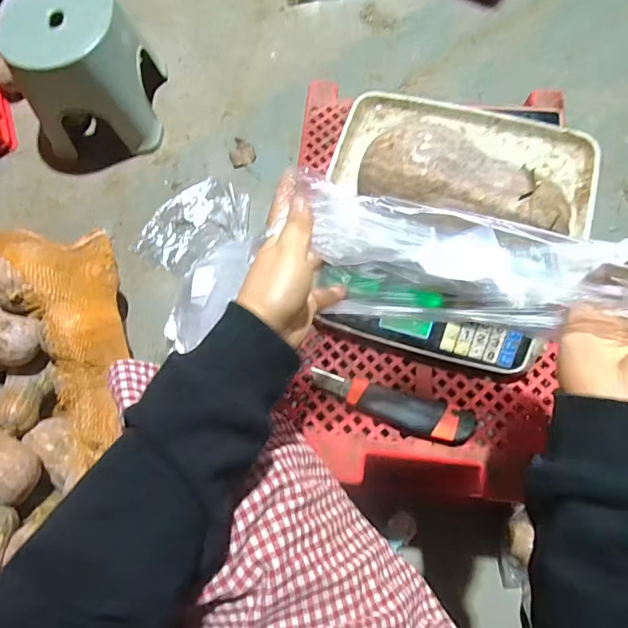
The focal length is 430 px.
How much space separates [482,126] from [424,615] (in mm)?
518

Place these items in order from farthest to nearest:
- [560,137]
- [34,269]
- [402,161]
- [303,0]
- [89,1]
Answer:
[303,0] > [89,1] > [34,269] > [560,137] > [402,161]

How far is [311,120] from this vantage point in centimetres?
60.0

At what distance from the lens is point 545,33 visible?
0.93m

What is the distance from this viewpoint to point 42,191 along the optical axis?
87.8cm

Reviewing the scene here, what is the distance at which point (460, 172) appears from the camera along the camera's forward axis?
1.211ft

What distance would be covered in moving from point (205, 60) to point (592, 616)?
112.9 cm

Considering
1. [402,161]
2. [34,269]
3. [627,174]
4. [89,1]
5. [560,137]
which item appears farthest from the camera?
[627,174]

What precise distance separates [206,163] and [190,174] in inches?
1.66

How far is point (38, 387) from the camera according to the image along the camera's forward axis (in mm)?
741

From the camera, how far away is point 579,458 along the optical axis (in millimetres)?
281

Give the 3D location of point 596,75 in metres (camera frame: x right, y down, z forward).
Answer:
(0.619, -0.521, 0.930)

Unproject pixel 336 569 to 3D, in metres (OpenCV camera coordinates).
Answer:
(0.019, 0.210, 0.350)

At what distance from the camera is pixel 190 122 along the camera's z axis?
93.5 centimetres

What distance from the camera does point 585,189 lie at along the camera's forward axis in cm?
45.8

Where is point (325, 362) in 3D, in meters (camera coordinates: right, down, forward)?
(0.014, 0.058, 0.510)

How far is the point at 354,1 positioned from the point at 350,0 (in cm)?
1.6

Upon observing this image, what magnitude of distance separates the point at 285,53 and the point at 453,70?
39.7 centimetres

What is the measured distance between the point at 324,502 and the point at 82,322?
0.52 meters

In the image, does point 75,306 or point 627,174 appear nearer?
point 75,306

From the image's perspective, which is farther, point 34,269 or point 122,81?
point 122,81

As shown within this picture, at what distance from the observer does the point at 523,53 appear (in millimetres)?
953

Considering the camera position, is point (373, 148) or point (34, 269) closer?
point (373, 148)
